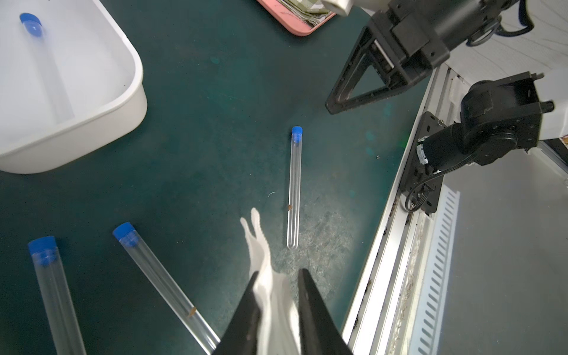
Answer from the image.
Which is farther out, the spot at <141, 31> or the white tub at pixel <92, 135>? Of the two, the spot at <141, 31> and the white tub at pixel <92, 135>, the farther is the spot at <141, 31>.
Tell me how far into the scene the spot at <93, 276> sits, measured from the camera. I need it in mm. From the look of it, the spot at <93, 276> is 185 mm from the camera.
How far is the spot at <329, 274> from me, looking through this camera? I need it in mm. In this image, the depth of the spot at <329, 274> is roughly 252 mm.
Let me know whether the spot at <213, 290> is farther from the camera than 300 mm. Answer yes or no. no
